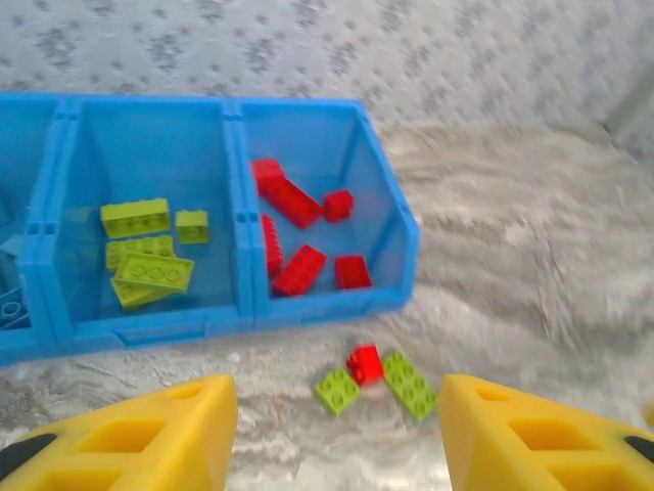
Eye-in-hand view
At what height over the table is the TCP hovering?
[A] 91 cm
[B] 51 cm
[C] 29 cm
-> C
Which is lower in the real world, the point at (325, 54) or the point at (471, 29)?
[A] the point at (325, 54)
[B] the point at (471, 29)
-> A
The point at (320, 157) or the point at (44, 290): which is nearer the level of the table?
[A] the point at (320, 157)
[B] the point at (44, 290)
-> A
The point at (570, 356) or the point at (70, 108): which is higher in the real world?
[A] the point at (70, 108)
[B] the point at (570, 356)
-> A
